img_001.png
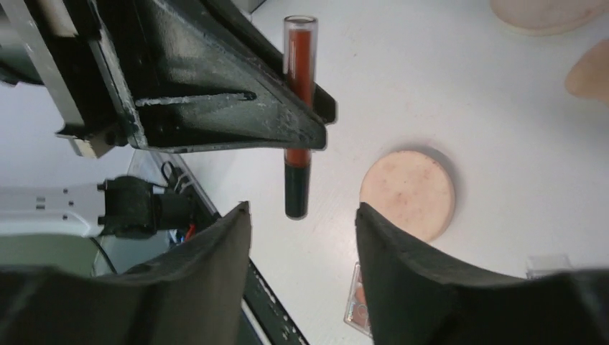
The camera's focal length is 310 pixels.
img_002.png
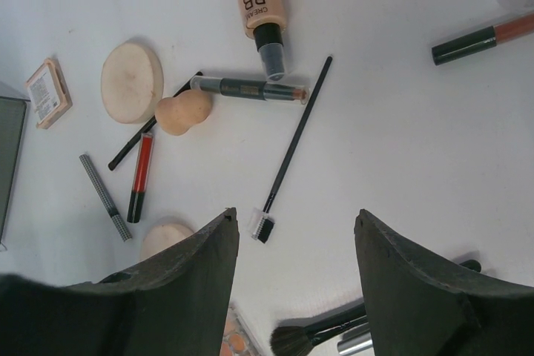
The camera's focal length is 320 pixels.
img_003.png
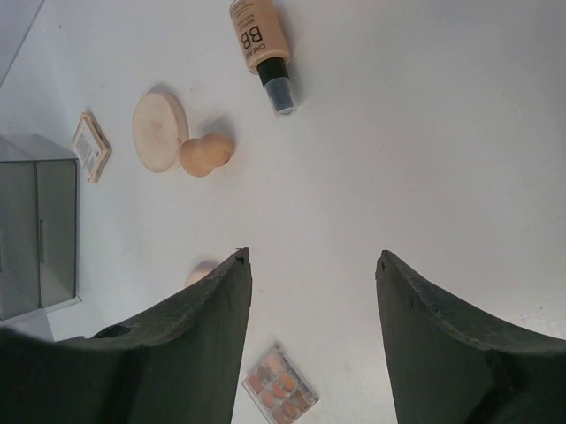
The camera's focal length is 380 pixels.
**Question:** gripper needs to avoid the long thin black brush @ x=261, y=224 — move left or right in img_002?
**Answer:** right

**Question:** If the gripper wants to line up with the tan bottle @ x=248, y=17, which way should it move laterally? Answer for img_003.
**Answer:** left

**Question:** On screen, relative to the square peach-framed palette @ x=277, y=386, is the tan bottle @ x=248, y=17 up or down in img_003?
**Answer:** up

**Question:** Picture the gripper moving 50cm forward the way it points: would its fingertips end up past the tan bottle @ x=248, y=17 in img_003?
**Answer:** yes

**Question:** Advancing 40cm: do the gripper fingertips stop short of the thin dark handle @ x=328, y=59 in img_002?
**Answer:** no

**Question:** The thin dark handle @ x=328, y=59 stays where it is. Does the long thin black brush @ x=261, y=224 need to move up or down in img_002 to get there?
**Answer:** up

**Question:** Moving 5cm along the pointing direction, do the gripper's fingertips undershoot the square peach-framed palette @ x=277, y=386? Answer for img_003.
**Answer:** no

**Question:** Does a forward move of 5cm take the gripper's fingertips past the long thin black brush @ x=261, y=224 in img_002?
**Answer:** no

